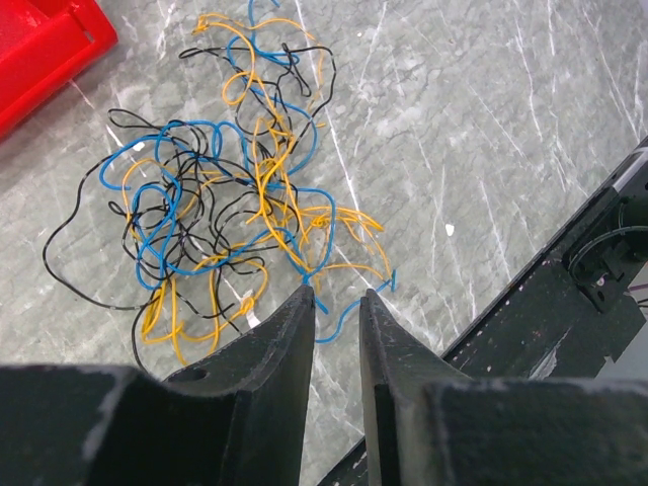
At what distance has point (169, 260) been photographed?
29.1 centimetres

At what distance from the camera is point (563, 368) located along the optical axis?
0.371m

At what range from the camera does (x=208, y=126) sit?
12.42 inches

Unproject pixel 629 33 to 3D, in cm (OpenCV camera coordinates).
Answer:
(36.5, -25.0, 49.4)

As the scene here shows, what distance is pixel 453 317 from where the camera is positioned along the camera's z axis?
352 millimetres

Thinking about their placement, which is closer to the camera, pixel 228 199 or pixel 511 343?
pixel 228 199

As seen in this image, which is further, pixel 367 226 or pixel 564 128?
pixel 564 128

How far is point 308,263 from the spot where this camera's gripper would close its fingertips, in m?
0.173

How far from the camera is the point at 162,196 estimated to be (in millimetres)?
297

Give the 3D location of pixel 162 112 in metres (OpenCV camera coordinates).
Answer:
(-0.110, -0.089, 0.307)

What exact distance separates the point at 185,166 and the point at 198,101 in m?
0.050

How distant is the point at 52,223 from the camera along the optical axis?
0.903 ft

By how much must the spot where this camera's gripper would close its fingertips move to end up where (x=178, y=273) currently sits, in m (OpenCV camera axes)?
(-0.099, 0.002, 0.142)

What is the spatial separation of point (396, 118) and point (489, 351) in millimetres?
211

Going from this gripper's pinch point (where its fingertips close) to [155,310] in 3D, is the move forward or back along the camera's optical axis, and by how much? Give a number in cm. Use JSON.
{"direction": "forward", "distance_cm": 13.5}

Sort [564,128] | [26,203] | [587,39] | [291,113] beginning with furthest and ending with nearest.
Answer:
[587,39] > [564,128] > [291,113] > [26,203]

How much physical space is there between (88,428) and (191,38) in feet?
1.117

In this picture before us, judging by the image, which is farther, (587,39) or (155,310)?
(587,39)

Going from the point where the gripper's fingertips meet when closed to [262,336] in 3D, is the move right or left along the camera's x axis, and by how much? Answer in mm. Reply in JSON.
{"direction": "left", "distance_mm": 18}

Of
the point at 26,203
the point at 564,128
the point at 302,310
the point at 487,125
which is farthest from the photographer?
the point at 564,128

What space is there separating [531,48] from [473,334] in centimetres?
30.2

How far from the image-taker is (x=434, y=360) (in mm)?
84

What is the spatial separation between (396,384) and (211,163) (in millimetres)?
269

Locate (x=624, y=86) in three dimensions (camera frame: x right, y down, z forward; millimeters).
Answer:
(344, -179, 473)

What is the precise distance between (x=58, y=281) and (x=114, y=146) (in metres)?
0.092

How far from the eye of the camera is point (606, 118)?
454 mm

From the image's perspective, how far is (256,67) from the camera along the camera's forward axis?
33.5 centimetres
